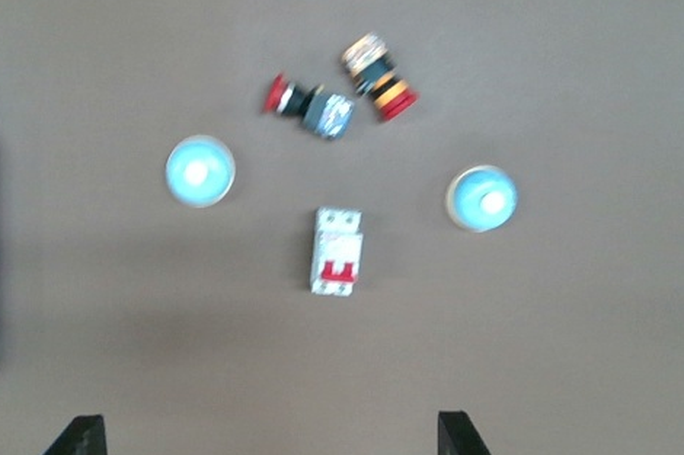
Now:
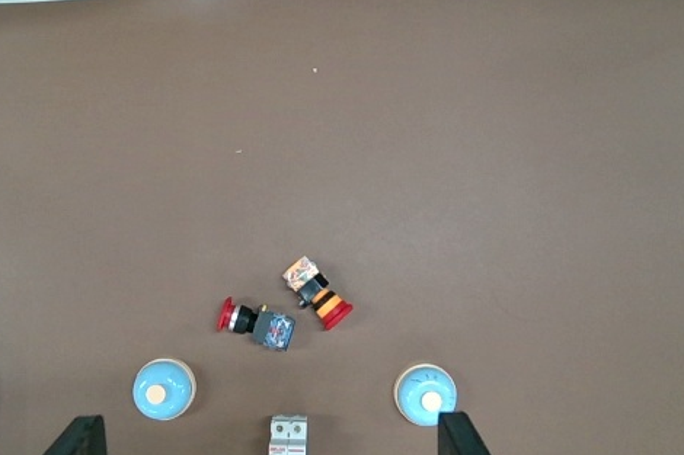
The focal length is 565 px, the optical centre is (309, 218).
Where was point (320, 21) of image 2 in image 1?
out of view
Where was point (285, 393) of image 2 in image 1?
[334, 185]
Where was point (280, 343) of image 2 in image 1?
[333, 131]
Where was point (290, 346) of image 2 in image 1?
[343, 135]
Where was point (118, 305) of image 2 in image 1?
[149, 74]
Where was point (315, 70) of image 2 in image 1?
out of view
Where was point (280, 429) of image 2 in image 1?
[331, 220]
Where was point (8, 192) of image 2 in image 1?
out of view
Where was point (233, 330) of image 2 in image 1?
[282, 112]
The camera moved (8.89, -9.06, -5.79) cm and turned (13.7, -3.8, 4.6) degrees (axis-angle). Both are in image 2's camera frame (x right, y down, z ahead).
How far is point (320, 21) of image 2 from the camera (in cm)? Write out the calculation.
In image 1: out of view, so can't triangulate
Depth by eye ≈ 65.6 cm
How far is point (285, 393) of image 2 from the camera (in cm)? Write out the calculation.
In image 1: (334, 185)
Lens distortion: small
Without the rotation = (334, 185) rotated by (-13.7, 3.8, -4.6) degrees = (375, 318)
Shift in x = 375 - 285 = 90 px
Pixels from centre = 375 - 309 = 66 px
Depth = (focal length * move right - pixels from centre * move ahead) / shift = (565 * 8.89 - 66 * (-5.79)) / 90 = (5022.85 - (-382.14)) / 90 = 5404.99 / 90 = 60.1 cm
